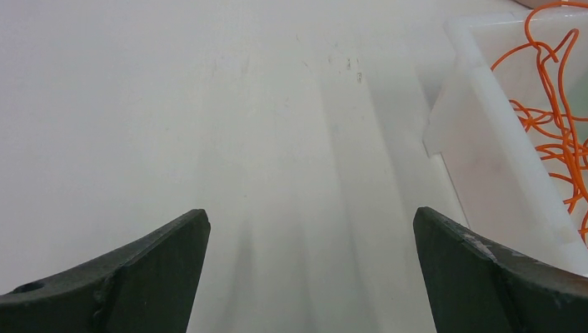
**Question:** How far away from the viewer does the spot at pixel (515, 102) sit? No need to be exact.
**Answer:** about 9 inches

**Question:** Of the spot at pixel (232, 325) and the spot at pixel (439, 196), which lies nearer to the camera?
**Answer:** the spot at pixel (232, 325)

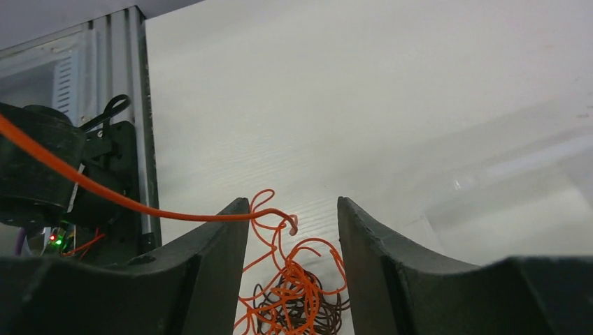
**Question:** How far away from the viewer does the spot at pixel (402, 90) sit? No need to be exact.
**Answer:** about 13 inches

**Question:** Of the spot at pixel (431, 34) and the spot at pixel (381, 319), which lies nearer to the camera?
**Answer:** the spot at pixel (381, 319)

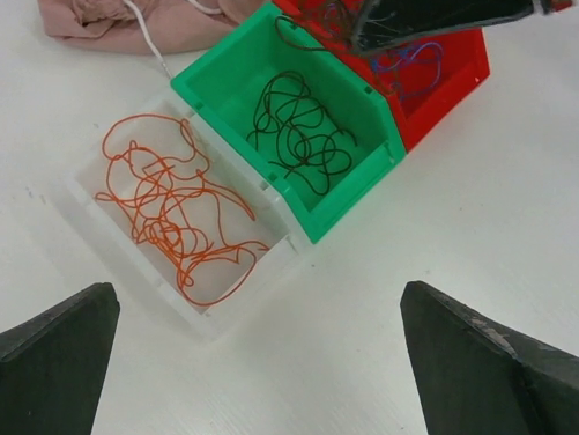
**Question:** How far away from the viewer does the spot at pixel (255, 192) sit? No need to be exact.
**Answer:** about 16 inches

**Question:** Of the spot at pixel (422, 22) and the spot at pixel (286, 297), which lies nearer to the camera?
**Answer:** the spot at pixel (422, 22)

